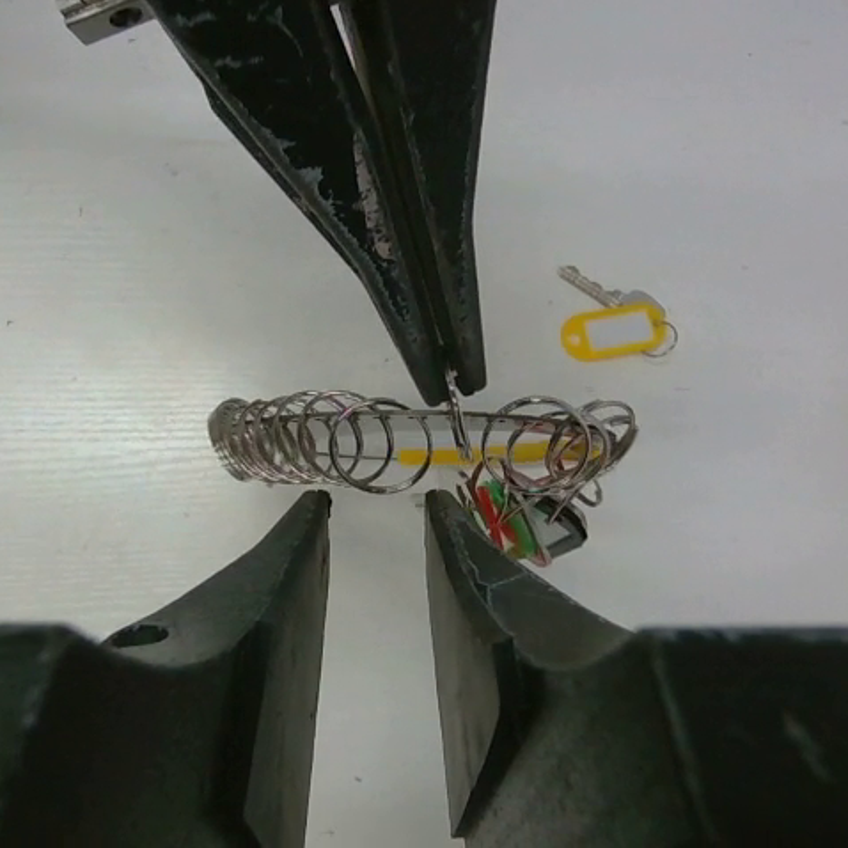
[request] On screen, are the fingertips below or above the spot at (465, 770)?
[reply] In the shot, the fingertips are above the spot at (465, 770).
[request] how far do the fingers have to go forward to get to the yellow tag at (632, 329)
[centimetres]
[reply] Still 14.8 centimetres.
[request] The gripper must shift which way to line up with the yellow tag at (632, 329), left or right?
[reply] It's right for the yellow tag at (632, 329).
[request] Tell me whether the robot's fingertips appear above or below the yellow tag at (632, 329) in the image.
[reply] The robot's fingertips appear below the yellow tag at (632, 329) in the image.
